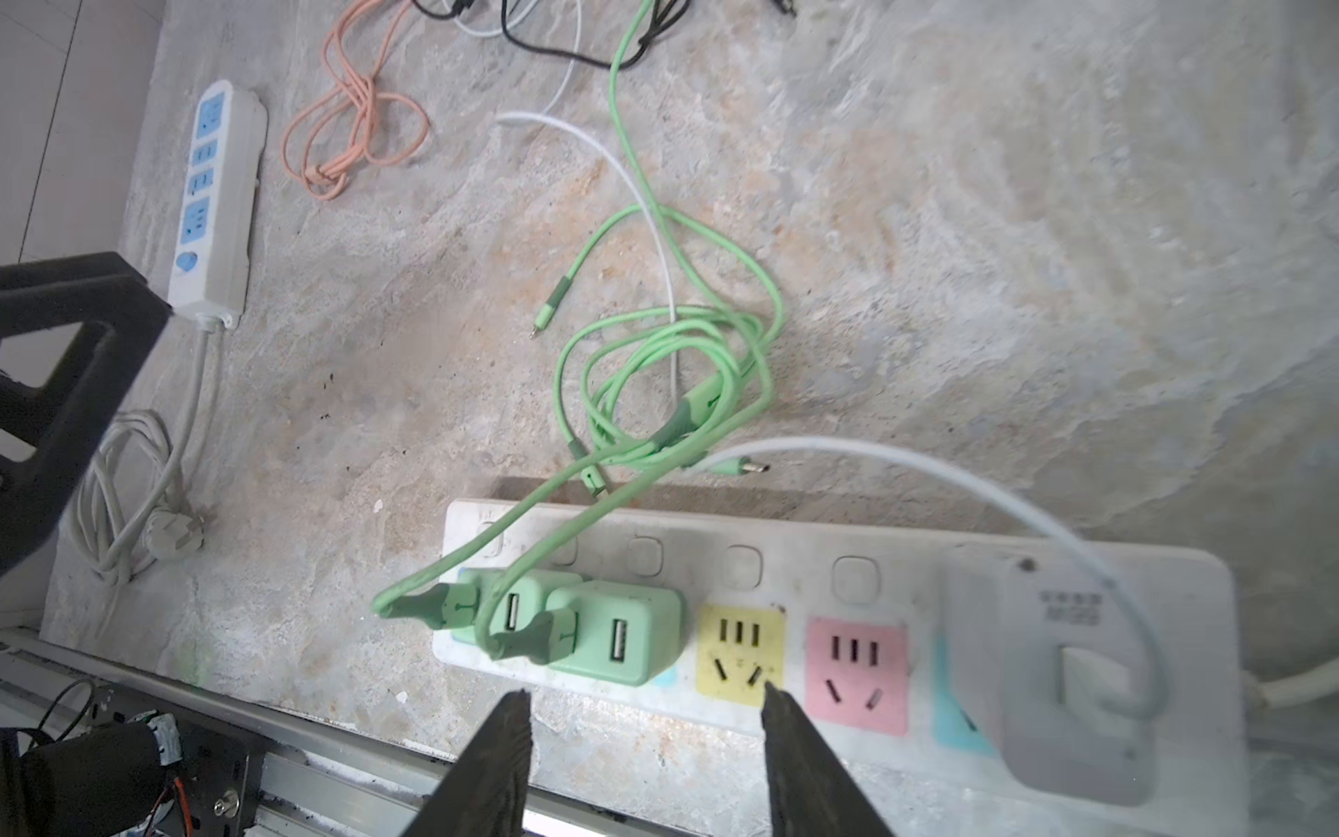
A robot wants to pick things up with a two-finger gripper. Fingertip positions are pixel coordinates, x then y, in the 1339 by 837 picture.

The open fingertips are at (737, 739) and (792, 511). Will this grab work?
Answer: No

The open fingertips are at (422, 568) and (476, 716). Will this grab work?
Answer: No

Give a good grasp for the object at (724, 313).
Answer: [[561, 700], [590, 405]]

